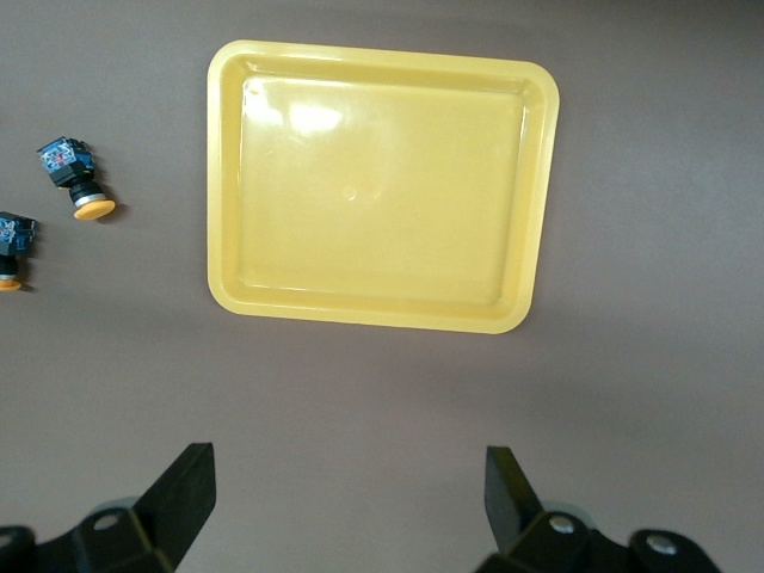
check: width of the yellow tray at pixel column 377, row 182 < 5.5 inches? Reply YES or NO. NO
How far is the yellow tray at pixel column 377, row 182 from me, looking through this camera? Its depth is about 47.5 centimeters.
